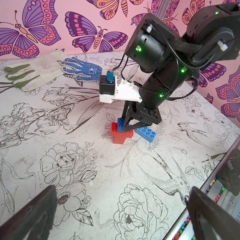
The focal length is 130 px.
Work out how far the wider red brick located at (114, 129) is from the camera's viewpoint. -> 0.380 m
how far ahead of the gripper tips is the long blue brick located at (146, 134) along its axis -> 0.309 m
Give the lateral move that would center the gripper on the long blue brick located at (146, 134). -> 0.070 m right
